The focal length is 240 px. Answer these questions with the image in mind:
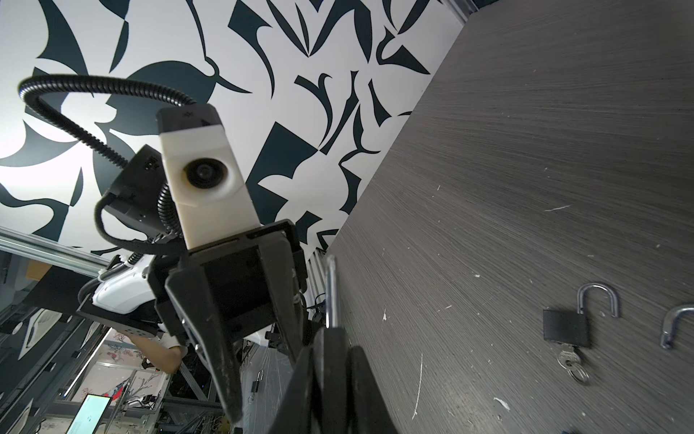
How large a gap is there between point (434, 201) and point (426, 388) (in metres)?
0.282

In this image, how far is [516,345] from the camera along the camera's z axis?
0.876ft

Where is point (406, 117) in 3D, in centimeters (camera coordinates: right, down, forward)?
(22.2, -28.2, 71.3)

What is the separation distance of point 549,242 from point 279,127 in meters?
0.594

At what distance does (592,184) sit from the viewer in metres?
0.267

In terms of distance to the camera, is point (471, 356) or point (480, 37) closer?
point (471, 356)

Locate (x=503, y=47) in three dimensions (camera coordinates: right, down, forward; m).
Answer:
(0.324, -0.302, 0.456)

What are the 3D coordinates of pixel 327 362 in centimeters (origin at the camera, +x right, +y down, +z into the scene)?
(-0.1, 4.2, 7.7)

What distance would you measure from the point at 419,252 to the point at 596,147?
0.827ft

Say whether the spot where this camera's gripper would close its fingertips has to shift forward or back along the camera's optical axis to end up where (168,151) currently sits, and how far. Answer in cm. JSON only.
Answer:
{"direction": "forward", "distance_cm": 2.0}

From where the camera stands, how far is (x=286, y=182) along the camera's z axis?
71.0cm

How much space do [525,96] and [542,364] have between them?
356mm

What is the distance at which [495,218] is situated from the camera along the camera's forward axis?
0.343 m

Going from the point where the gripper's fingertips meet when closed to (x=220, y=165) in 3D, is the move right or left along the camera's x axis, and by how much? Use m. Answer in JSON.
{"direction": "left", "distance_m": 0.060}

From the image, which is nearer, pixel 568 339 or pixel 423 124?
pixel 568 339

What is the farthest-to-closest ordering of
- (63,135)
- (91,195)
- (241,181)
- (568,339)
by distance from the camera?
(91,195) > (63,135) > (568,339) > (241,181)

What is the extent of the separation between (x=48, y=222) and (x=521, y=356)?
97.1 cm

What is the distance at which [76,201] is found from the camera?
0.593 m

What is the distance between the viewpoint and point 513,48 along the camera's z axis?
1.434 ft

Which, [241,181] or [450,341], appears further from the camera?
[450,341]

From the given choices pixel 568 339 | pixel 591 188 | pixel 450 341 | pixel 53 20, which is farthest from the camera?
pixel 53 20

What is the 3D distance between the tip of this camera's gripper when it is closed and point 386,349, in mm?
367

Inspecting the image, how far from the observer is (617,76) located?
0.287m

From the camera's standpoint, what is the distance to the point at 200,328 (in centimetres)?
12.8

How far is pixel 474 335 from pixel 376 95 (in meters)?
0.591

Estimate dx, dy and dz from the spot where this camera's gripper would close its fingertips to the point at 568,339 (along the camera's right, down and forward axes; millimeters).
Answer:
(224, 54, 133)

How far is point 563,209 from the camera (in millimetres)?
280
